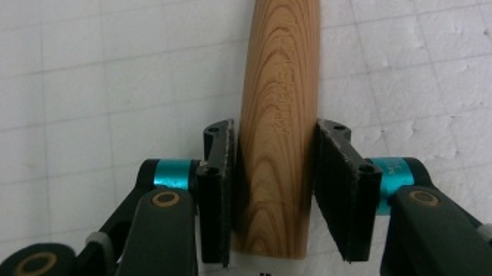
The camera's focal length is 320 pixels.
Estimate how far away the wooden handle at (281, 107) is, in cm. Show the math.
Actual size ≈ 2.0 cm
Edges: (242, 104), (316, 110)
Size in the image = √((316 − 242)² + (110 − 104)²) = 74 px
Depth = focal length × actual size ÷ size in the image = 320 × 2.0 ÷ 74 = 8.6 cm
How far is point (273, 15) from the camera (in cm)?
9.0
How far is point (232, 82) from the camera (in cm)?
11.6
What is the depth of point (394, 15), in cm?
11.9
